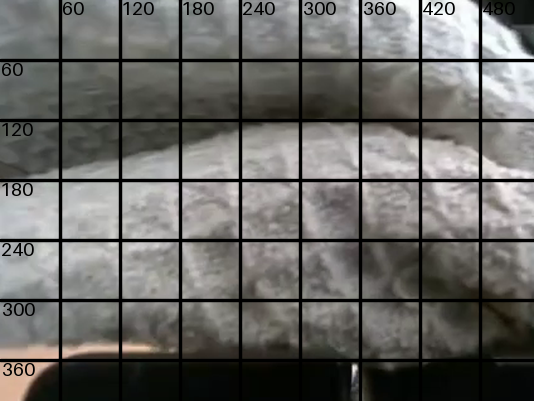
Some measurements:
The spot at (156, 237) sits 0.07 m from the camera.
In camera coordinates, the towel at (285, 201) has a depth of 0.06 m.
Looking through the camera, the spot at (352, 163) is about 0.06 m away.
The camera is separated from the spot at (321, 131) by 0.07 m.
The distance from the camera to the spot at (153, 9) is 0.07 m.
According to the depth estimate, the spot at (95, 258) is 0.07 m from the camera.
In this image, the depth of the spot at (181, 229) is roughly 0.07 m.
